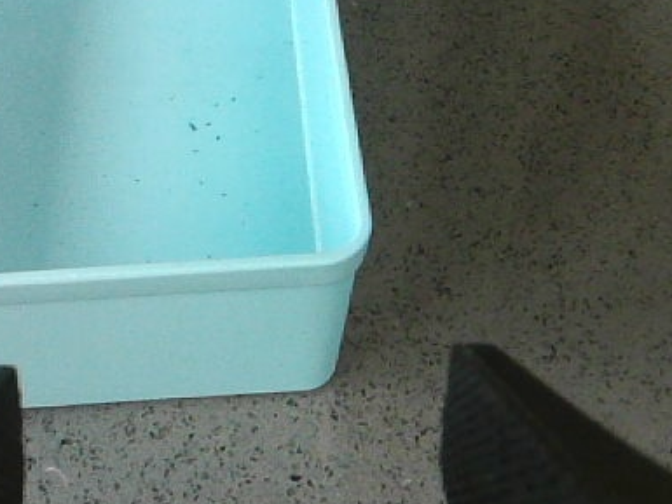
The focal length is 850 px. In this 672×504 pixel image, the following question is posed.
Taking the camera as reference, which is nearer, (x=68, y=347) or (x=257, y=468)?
(x=68, y=347)

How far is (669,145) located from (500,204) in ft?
0.274

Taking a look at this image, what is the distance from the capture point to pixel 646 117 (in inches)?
15.98

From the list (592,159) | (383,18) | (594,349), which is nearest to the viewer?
(594,349)

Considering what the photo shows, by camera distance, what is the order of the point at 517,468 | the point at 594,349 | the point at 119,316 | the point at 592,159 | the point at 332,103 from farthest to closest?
the point at 592,159 → the point at 594,349 → the point at 332,103 → the point at 119,316 → the point at 517,468

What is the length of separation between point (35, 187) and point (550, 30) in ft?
0.870

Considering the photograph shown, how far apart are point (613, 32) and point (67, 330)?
31.2 cm

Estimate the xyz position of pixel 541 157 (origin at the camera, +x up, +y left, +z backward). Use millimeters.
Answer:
(43, -92, -392)

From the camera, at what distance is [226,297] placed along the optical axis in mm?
250

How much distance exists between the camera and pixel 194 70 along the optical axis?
423 mm

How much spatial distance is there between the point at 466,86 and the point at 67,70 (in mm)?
201

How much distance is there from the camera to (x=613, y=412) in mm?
327

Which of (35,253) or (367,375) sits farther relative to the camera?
(35,253)

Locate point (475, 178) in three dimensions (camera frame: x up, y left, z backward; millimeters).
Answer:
(33, -62, -386)

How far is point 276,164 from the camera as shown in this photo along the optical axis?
1.271 ft

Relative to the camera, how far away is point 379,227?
0.371 metres

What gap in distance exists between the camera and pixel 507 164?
1.282 ft

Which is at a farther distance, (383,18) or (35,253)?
(383,18)

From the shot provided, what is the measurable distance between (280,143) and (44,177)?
0.361ft

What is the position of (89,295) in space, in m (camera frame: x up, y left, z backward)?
(-0.013, 0.071, -0.243)

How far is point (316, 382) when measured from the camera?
0.320m

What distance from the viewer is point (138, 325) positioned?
0.262 m

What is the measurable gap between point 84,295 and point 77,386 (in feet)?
0.236
